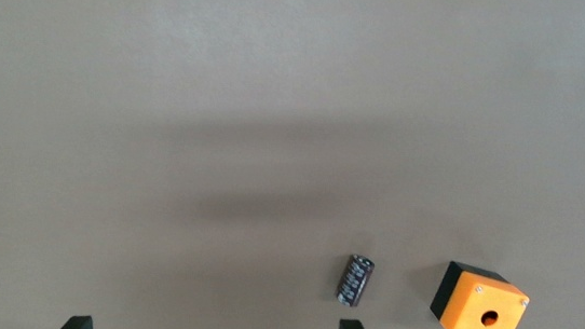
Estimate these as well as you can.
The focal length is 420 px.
The estimated width of the small dark cylinder at (356, 278) is thirty-two millimetres.
Measured in 3D, the distance from the small dark cylinder at (356, 278) to the orange box at (483, 307) is one hundred fifty millimetres.
The true length of the small dark cylinder at (356, 278), not its pixel size, is sixty-nine millimetres.
The small dark cylinder at (356, 278) is at a depth of five hundred thirty millimetres.
